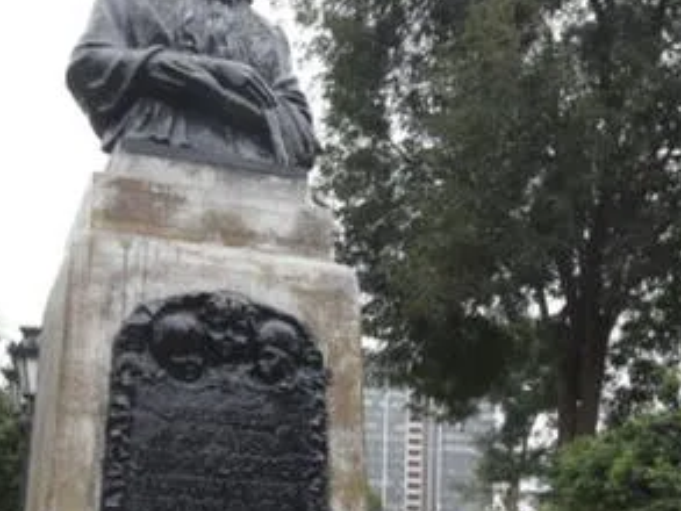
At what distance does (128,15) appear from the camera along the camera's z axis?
7126 millimetres

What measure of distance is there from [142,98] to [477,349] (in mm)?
14549

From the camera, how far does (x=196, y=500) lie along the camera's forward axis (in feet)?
19.7

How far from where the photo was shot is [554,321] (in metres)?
20.0

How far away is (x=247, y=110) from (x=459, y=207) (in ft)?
34.4

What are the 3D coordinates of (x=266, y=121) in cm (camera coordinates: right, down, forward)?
(-38, -68, 695)

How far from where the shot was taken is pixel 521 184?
17.6 metres

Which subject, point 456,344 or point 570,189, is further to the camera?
point 456,344

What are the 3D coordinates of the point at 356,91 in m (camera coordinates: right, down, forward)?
(0.23, -2.36, 19.69)

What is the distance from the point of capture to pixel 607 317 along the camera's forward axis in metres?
19.2

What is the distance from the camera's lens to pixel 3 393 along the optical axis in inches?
1013

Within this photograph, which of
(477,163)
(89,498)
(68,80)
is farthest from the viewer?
(477,163)

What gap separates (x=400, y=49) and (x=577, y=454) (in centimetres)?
745

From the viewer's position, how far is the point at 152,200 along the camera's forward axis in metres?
6.52

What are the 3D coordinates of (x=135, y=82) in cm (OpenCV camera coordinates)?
(-103, -87, 679)

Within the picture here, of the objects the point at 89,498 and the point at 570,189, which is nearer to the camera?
the point at 89,498

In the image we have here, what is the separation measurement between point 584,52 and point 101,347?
13715 millimetres

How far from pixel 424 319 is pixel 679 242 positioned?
3561 millimetres

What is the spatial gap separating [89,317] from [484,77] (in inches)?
455

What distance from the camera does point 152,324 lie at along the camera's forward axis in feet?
20.3

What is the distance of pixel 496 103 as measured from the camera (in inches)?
665

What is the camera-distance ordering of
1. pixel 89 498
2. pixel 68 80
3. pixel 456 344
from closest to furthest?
pixel 89 498
pixel 68 80
pixel 456 344
